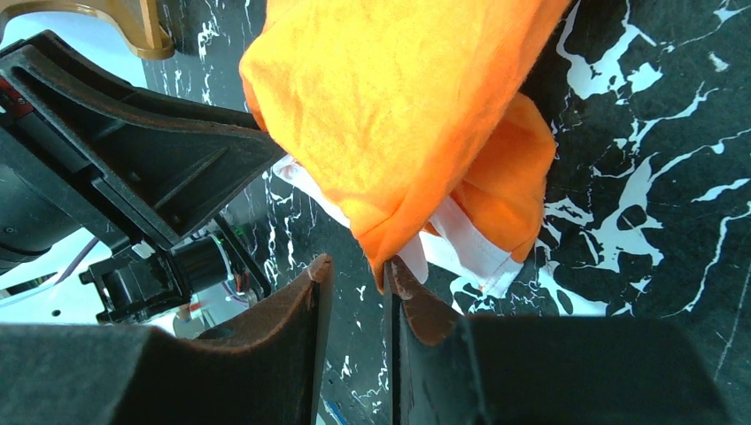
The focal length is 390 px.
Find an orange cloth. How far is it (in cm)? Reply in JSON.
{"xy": [382, 80], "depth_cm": 12.6}
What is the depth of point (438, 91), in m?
0.114
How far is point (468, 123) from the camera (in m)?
0.112
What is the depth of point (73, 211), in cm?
16.9
